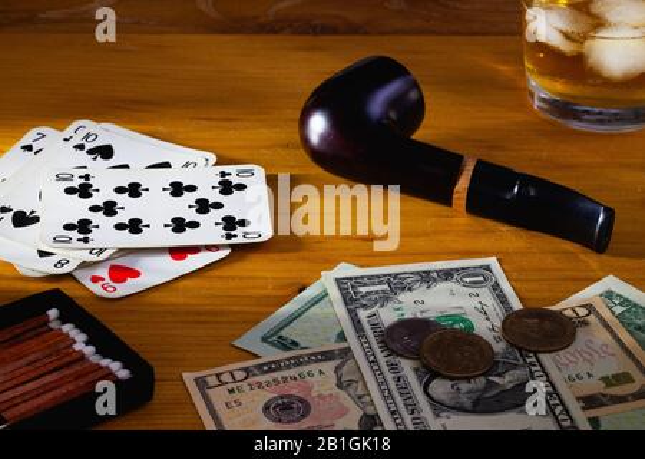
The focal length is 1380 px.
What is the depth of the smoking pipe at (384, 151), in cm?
56.6
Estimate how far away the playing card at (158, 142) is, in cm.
60.3
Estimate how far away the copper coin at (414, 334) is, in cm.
49.0
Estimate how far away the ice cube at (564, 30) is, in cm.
59.1
